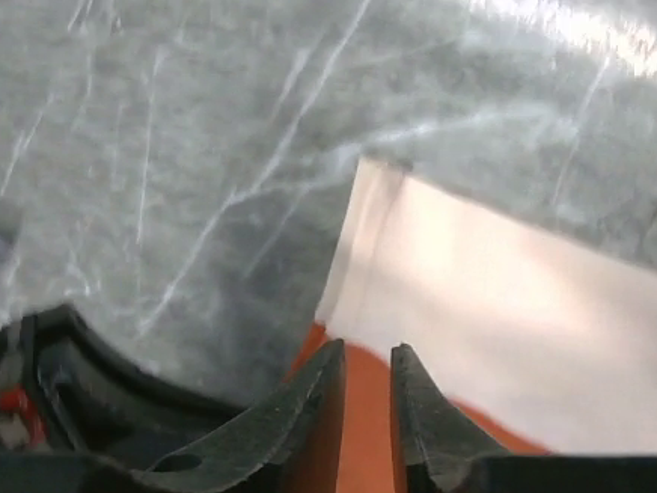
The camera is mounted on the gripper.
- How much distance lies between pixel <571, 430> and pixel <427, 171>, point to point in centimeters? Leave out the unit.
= 11
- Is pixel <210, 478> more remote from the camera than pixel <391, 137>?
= No.
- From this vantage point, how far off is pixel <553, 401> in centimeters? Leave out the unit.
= 21
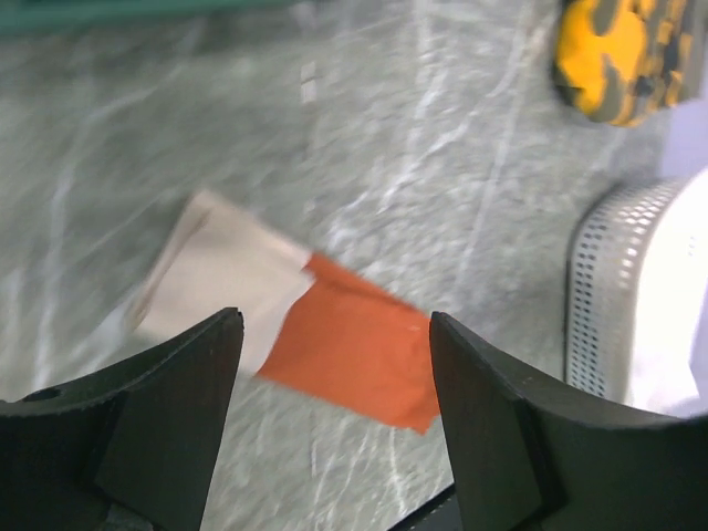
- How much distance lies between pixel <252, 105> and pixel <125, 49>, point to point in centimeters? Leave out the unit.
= 6
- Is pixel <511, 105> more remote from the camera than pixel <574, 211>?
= No.
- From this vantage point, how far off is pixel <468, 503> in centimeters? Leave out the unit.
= 10
